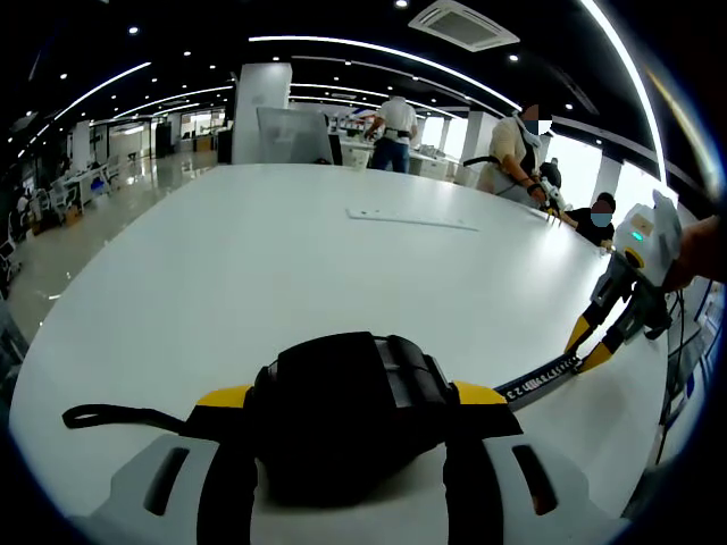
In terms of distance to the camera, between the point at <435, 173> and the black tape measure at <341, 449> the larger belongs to the point at <435, 173>.
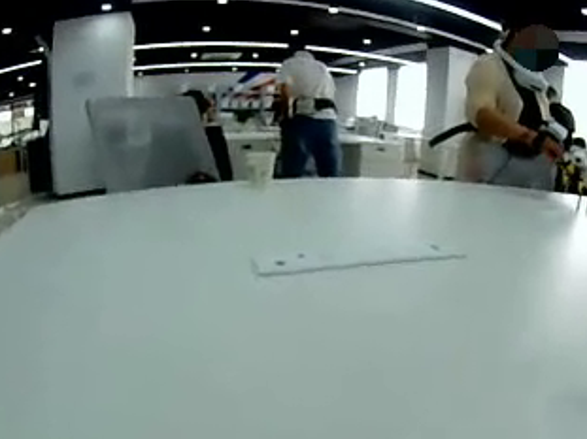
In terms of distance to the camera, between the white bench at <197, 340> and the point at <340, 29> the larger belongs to the point at <340, 29>.
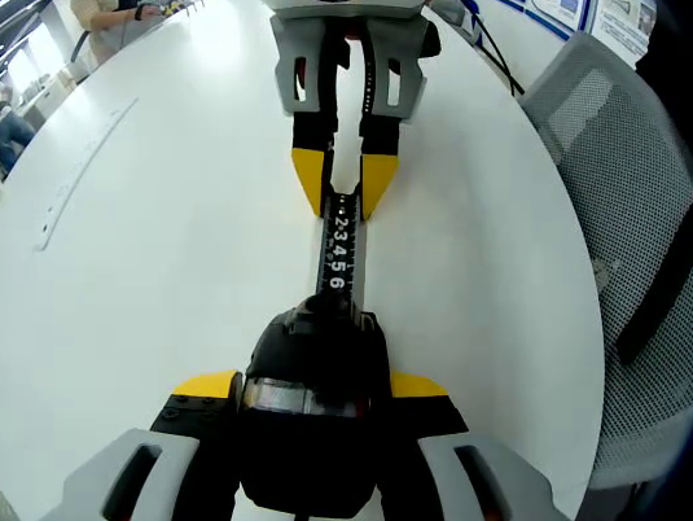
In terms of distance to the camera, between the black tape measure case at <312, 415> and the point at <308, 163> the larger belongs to the point at <308, 163>.
